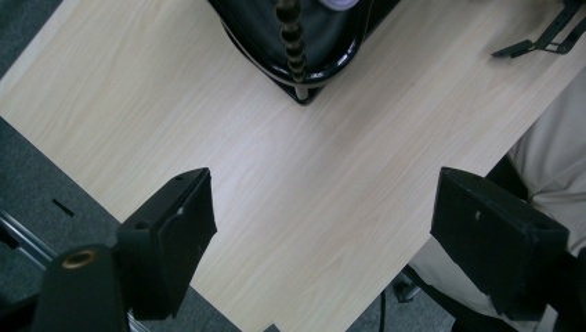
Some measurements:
Which one is deeper in the image, the surface at column 465, row 56 or the surface at column 553, row 227?
1. the surface at column 553, row 227
2. the surface at column 465, row 56
Answer:
2
Check: the surface at column 127, row 145 nearer than 960 millimetres to camera?
1. Yes
2. No
Answer:
1
Range to the surface at column 136, row 65?
1. 415 millimetres
2. 283 millimetres
Answer:
1
how far away is the surface at column 465, row 56 from the surface at column 176, row 133
1. 401 millimetres
2. 255 millimetres
Answer:
1
Check: the surface at column 176, row 133 nearer than 820 millimetres to camera?
1. Yes
2. No
Answer:
1
From the camera, how far is the surface at column 234, row 215?
1. 415 millimetres
2. 264 millimetres
Answer:
1
Find the distance between the surface at column 87, row 132 and the camera.
1. 685 millimetres
2. 422 millimetres
3. 260 millimetres
Answer:
2
